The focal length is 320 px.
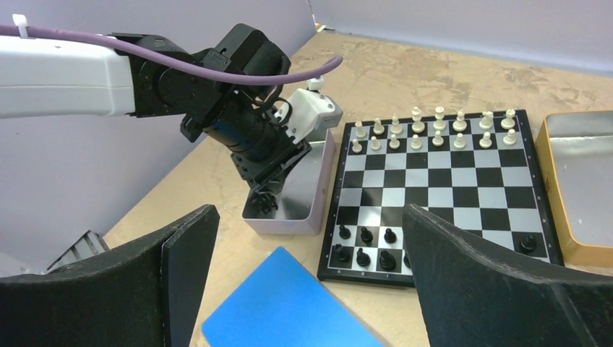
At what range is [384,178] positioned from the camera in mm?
474

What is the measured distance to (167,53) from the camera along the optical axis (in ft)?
0.86

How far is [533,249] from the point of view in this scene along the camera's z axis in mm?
354

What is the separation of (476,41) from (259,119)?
19.18 inches

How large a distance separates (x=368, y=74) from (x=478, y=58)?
8.21 inches

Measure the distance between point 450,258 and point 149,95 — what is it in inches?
10.62

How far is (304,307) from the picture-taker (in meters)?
0.41

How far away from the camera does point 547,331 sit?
0.196 feet

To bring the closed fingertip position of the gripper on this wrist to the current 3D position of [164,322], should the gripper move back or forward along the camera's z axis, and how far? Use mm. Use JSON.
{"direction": "back", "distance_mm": 54}

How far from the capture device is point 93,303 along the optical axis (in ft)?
0.21

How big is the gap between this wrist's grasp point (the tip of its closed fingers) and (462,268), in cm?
7.5

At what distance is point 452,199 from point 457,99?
21.5 centimetres

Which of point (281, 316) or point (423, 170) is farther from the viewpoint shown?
point (423, 170)

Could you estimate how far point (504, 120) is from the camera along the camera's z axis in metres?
0.46

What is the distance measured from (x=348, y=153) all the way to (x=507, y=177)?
23.1cm

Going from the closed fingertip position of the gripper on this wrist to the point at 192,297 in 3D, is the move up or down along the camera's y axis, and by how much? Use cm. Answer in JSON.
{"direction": "down", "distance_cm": 3.0}

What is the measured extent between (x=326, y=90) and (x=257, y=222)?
0.34 m

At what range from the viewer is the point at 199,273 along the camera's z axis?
0.12 metres

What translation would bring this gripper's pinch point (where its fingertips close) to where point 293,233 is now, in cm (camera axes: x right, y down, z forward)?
(-2.6, 6.8, 32.4)

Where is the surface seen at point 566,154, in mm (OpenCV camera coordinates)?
(344, -33, 420)

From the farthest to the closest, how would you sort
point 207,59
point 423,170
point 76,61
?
1. point 423,170
2. point 207,59
3. point 76,61

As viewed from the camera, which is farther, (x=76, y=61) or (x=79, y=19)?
(x=79, y=19)

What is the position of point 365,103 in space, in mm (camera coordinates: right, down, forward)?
(102, -145, 606)

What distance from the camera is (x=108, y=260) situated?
8.1 centimetres

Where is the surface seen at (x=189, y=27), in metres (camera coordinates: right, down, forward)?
(-0.243, -0.299, 0.618)

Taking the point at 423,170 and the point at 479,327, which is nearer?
the point at 479,327

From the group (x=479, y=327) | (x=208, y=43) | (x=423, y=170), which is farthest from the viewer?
(x=208, y=43)
